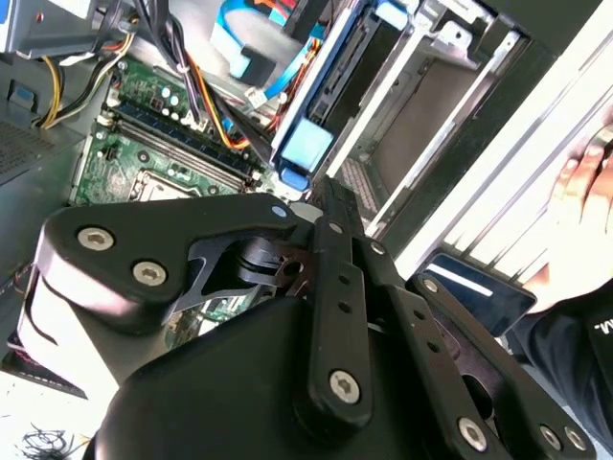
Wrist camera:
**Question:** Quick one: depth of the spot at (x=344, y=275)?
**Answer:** Looking through the camera, the spot at (x=344, y=275) is about 9.5 cm away.

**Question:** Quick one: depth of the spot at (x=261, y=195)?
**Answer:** Looking through the camera, the spot at (x=261, y=195) is about 11.8 cm away.

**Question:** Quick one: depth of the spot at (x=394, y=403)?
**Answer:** Looking through the camera, the spot at (x=394, y=403) is about 7.5 cm away.

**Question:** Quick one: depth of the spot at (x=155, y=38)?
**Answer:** Looking through the camera, the spot at (x=155, y=38) is about 26.9 cm away.

